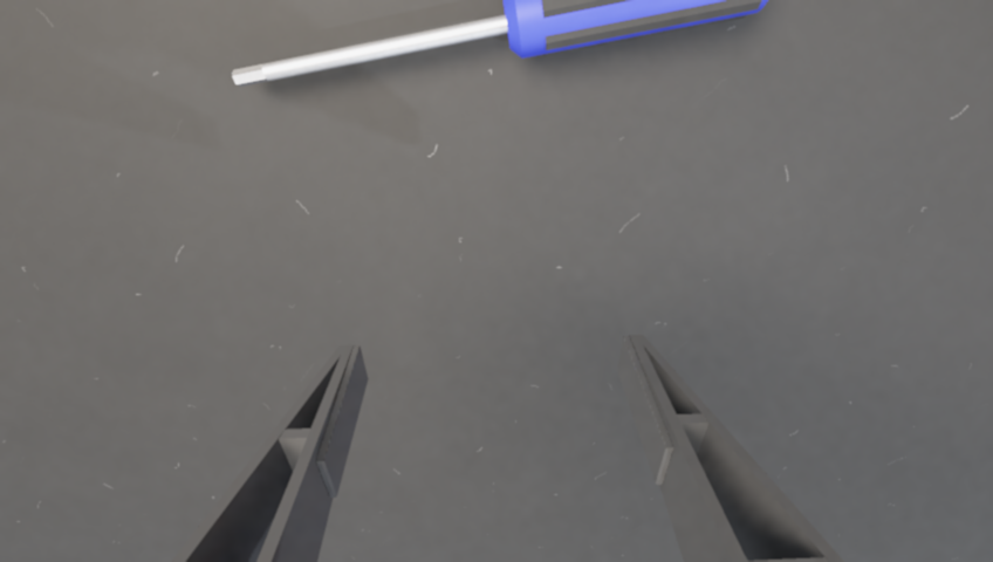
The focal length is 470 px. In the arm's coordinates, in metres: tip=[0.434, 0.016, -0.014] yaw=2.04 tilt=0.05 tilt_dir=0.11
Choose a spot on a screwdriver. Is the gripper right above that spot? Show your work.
Screwdriver: pixel (528, 31)
Spot straight below the gripper: (490, 196)
Offset right in the image ≈ 0.012 m
Offset up in the image ≈ 0.060 m
Image right, in the arm's axes = (cos(yaw), sin(yaw)) = (cos(2.04), sin(2.04)) = (-0.452, 0.892)
Image up, in the arm's axes = (-sin(yaw), cos(yaw)) = (-0.892, -0.452)
Move = offset right * image right + offset up * image up = 0.012 * (-0.452, 0.892) + 0.060 * (-0.892, -0.452) = (-0.059, -0.016) m
New position = tip + move = (0.434, 0.016) + (-0.059, -0.016) = (0.375, 0.000) m
Distance to move = sqrt((-0.059)^2 + (-0.016)^2) = 0.061 m
Lined up (within 0.02 m)? 0.061 >= 0.02, so no
